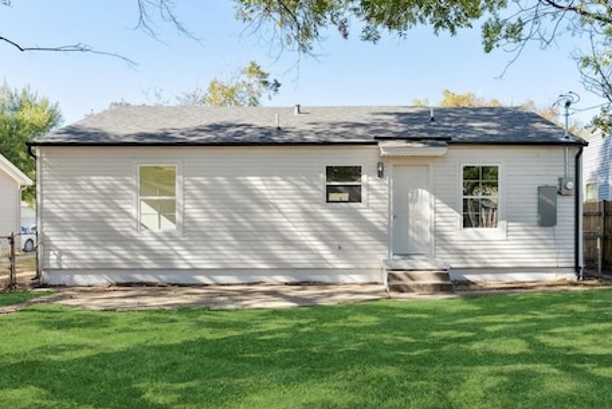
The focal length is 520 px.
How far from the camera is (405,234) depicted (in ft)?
37.9

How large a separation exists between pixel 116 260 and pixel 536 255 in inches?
367

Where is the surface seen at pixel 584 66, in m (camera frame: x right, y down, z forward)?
(8.45, -4.18, 15.78)

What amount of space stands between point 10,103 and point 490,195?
112ft

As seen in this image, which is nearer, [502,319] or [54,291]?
[502,319]

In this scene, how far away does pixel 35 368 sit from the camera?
4.93m

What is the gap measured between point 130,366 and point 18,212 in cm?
2226

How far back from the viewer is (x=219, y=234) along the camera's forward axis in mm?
11603

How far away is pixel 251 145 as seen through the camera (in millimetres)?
11644

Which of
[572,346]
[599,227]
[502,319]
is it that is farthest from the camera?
[599,227]

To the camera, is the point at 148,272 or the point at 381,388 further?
the point at 148,272

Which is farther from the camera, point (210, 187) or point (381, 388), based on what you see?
point (210, 187)

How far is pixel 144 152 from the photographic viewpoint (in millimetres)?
11760

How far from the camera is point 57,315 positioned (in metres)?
7.74

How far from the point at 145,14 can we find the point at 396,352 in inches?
207

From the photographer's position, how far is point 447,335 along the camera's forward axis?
20.2 ft

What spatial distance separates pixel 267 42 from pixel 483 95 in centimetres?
3628

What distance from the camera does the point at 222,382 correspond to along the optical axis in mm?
4449

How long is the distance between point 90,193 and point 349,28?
6933 millimetres

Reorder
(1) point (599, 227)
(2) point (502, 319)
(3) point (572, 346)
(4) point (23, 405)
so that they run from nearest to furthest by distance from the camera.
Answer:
(4) point (23, 405), (3) point (572, 346), (2) point (502, 319), (1) point (599, 227)

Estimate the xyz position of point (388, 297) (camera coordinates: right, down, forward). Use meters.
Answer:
(1.53, 1.73, 9.55)

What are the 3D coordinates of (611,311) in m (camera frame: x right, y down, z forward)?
(4.42, 1.56, 7.33)

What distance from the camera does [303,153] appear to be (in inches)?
460
